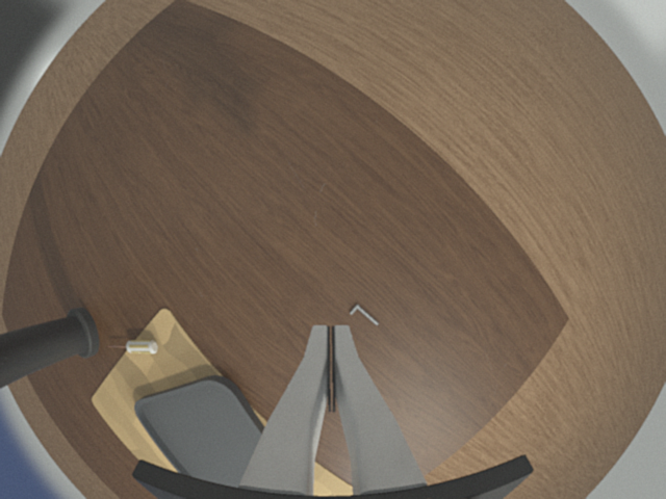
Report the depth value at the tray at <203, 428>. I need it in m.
0.283 meters

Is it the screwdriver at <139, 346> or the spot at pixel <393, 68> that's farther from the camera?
The spot at pixel <393, 68>

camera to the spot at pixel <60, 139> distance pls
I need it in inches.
12.1 inches

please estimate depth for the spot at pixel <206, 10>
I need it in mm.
306 millimeters

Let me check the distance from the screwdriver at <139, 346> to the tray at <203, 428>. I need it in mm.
150 millimeters

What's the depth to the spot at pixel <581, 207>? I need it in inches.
41.9 inches

